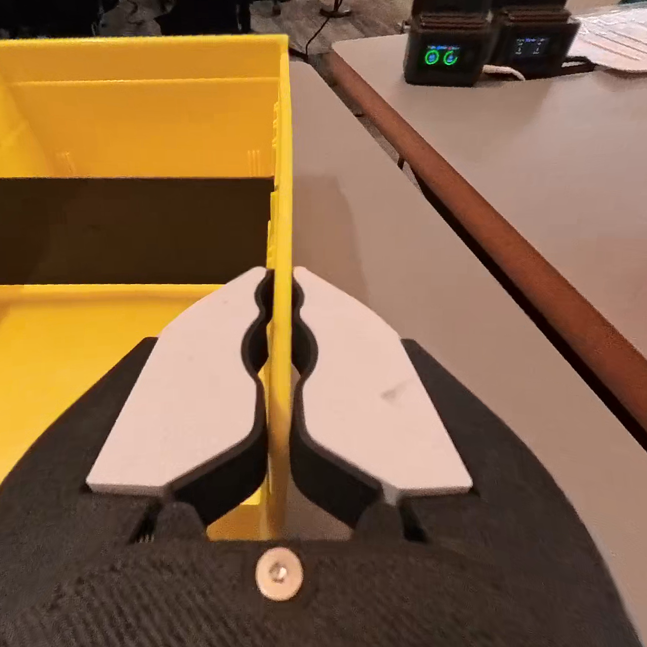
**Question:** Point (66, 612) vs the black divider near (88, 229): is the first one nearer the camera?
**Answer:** Yes

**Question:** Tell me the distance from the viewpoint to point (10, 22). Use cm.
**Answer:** 117.0

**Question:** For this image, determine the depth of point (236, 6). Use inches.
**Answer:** 59.6

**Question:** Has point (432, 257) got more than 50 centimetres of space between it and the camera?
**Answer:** No

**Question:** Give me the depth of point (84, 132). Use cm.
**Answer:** 28.1

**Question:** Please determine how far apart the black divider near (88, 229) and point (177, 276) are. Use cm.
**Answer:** 5.6

